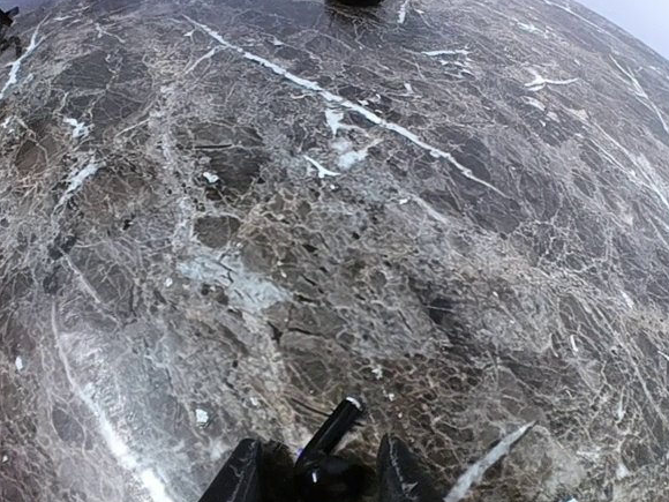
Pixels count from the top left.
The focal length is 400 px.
the black earbud at column 332, row 469-point column 619, row 352 closer to camera = the black earbud at column 332, row 469
farther one between point column 470, row 448 and point column 472, row 197 = point column 472, row 197
nearer the camera, point column 59, row 351 or point column 446, row 178 = point column 59, row 351
camera range to point column 247, row 139 = 17.2 centimeters
